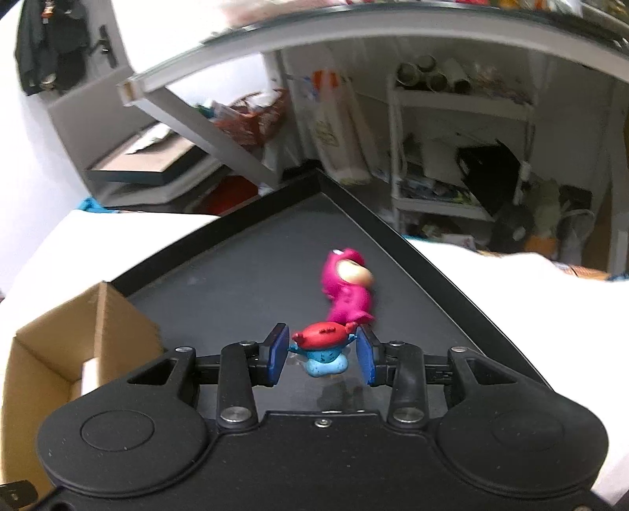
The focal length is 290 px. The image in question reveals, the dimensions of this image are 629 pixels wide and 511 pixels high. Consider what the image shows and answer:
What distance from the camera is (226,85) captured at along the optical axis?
29.05 inches

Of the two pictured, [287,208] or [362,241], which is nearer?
[362,241]

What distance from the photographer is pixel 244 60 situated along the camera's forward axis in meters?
0.67

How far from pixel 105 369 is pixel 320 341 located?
136 mm

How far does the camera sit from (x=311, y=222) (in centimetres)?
32.3

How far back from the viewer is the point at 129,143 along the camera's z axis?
717 millimetres

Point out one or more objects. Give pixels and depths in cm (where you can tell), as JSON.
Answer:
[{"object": "red cap", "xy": [323, 335]}, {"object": "pink figurine", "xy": [348, 287], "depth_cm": 22.4}]

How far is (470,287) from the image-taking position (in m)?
0.23

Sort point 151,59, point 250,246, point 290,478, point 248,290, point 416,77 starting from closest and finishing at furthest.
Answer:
point 290,478 < point 248,290 < point 250,246 < point 416,77 < point 151,59

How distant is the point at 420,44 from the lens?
19.47 inches

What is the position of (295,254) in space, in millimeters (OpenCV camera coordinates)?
(-27, -4, 296)

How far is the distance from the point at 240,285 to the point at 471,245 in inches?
18.57

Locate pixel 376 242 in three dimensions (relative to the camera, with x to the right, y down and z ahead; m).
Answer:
(0.052, -0.016, 0.287)

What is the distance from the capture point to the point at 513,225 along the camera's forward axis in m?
0.51

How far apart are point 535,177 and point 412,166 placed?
303mm

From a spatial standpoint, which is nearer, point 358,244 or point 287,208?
point 358,244

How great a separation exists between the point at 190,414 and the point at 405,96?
21.30 inches

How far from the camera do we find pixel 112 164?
2.083ft
